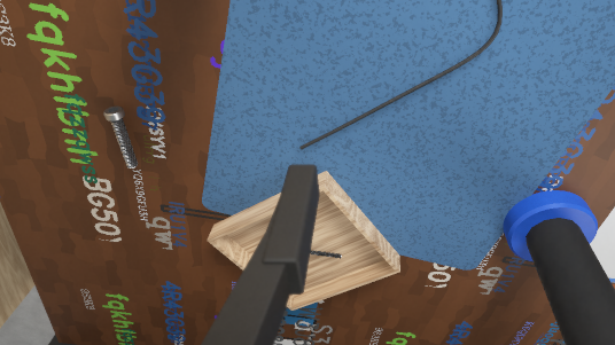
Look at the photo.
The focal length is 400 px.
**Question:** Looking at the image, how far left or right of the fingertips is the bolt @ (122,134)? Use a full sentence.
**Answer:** In the left-right direction, the bolt @ (122,134) is displaced from the claw by 0.260 meters to the left.

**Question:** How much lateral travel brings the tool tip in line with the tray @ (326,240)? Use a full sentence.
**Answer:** Taken left-right from the claw, the tray @ (326,240) is located 0.081 meters to the left.

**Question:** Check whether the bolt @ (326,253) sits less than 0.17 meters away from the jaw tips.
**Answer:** No.

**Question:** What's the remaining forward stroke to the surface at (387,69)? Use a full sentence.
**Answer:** In the pointing direction, the distance still to close between the jaws and the surface at (387,69) is 0.217 meters.

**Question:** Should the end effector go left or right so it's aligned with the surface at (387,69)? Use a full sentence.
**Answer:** Relative to the end effector, the surface at (387,69) falls on the left.

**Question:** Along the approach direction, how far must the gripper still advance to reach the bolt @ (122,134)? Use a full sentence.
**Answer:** In the gripper's forward direction, the gap from the tips to the bolt @ (122,134) measures 0.210 meters.

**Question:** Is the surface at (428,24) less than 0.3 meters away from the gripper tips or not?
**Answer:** Yes.

